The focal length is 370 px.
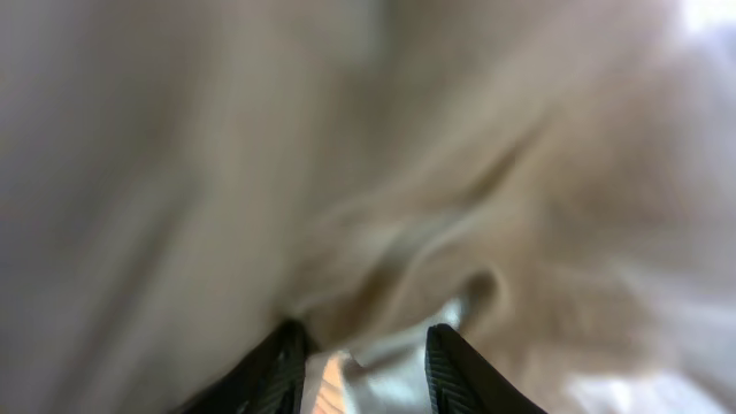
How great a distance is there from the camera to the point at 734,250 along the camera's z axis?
82mm

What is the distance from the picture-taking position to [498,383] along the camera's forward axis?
62mm

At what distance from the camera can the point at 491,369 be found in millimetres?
67

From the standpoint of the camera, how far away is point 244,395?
0.193 ft

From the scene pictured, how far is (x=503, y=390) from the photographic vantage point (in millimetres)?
60
